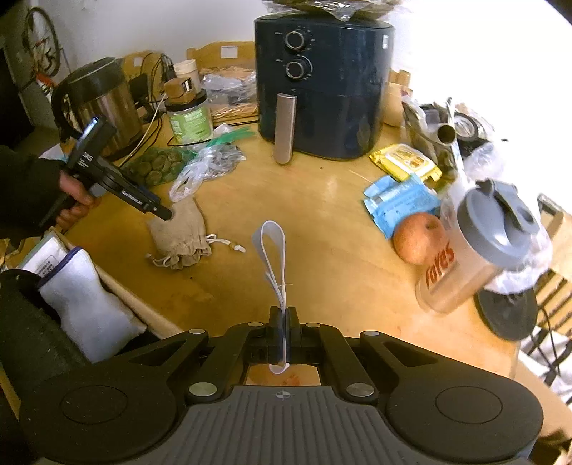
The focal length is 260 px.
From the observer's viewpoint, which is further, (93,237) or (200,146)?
(200,146)

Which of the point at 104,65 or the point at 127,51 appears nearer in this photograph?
the point at 104,65

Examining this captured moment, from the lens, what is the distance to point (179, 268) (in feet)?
1.21

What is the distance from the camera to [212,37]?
0.75 meters

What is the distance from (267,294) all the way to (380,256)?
176 millimetres

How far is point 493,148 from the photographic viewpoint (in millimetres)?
320

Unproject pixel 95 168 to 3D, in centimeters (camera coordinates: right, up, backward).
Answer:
(-23.4, 10.1, -26.8)

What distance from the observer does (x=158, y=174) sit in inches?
18.61

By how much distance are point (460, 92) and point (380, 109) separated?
1.066 feet

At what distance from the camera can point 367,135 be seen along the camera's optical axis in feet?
1.55

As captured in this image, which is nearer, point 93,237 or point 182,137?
point 93,237

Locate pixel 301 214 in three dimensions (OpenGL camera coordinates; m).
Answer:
(0.032, 0.056, -0.432)

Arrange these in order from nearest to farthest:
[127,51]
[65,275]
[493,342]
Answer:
[65,275] → [493,342] → [127,51]

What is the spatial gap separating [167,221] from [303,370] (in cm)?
31.0

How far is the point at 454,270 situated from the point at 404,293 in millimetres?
106

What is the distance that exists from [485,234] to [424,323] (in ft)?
0.56

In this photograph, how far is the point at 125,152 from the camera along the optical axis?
1.870 feet

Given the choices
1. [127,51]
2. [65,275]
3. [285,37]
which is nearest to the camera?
[65,275]

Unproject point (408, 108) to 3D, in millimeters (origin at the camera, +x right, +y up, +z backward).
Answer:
(237, 263, -412)

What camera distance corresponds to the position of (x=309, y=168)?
49.9 centimetres

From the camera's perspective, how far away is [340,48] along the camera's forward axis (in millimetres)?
320

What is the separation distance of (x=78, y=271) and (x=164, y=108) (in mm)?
691

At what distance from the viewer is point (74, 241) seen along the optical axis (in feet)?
1.37
